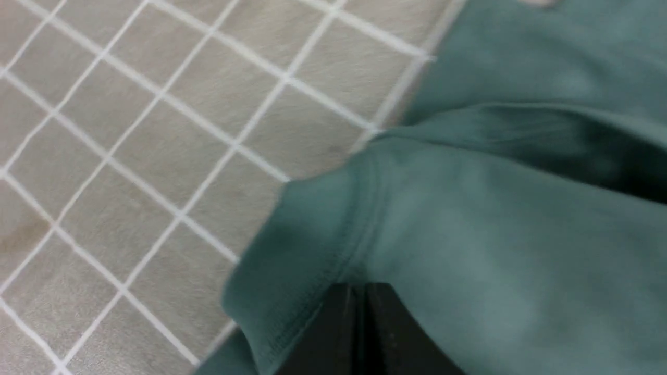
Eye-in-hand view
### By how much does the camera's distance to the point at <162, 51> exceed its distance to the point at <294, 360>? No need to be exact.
The front-to-back separation from the point at <294, 360> back to the point at <162, 51> is 185 millimetres.

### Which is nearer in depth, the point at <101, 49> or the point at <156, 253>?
In the depth comparison of the point at <101, 49> and the point at <156, 253>, the closer one is the point at <156, 253>.

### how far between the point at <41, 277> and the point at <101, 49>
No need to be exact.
The point at <101, 49> lies at a distance from the point at <41, 277> of about 134 millimetres.

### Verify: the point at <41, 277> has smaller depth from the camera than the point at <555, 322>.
No

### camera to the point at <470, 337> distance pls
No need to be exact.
The point at <470, 337> is at a depth of 155 millimetres.

